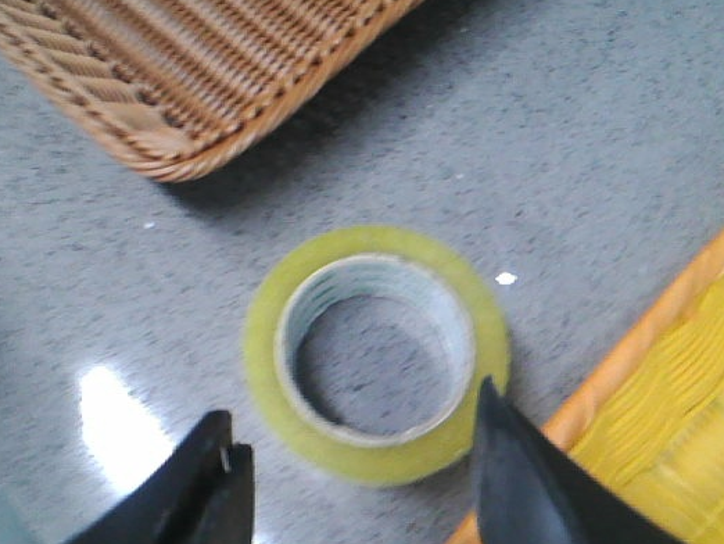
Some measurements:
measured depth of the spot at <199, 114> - 361 millimetres
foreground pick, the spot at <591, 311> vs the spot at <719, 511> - The spot at <719, 511>
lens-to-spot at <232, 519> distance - 92 millimetres
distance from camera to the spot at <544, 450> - 94 millimetres
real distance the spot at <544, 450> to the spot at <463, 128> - 299 millimetres
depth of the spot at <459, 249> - 350 millimetres
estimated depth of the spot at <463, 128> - 373 millimetres
